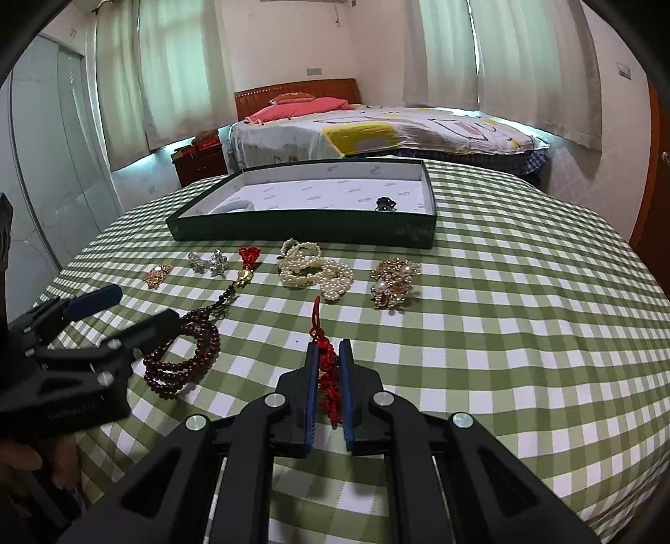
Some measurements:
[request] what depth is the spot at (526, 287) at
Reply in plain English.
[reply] From the lens, the spot at (526, 287) is about 16.9 centimetres away.
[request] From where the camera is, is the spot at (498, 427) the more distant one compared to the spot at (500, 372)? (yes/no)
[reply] No
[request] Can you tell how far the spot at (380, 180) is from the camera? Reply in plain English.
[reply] The distance from the camera to the spot at (380, 180) is 37.5 centimetres.
